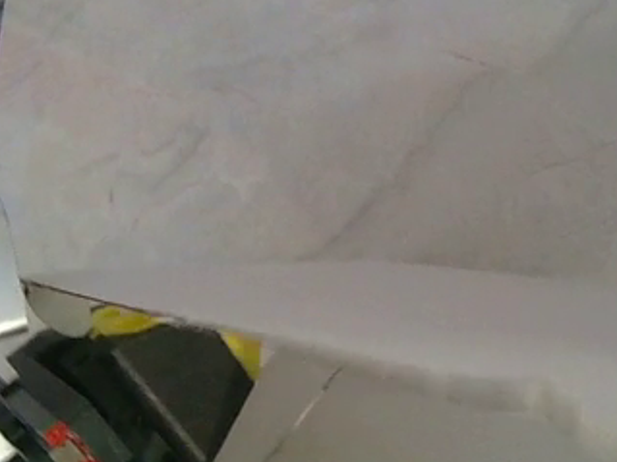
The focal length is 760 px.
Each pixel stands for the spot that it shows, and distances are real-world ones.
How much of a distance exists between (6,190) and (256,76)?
307 mm

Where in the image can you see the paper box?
(438, 319)

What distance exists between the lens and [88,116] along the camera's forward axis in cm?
59.9

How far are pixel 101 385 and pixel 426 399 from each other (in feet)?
0.466

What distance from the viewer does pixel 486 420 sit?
0.305 metres

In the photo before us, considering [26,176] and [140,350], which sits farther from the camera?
[26,176]

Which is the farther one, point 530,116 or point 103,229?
point 103,229

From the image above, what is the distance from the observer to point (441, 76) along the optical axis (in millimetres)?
364

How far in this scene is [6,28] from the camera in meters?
0.753

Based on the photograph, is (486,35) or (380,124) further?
(380,124)

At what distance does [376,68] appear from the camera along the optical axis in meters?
0.396

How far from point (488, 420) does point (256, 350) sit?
0.333 feet

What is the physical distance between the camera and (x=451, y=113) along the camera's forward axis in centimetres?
35.5

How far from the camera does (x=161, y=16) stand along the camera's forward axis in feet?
1.839

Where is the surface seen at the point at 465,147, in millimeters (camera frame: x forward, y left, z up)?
(344, -72, 38)

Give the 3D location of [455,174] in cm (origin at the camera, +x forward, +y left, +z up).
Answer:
(34.4, -6.8, 2.6)

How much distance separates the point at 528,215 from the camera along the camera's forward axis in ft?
1.027

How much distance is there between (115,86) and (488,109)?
1.093ft
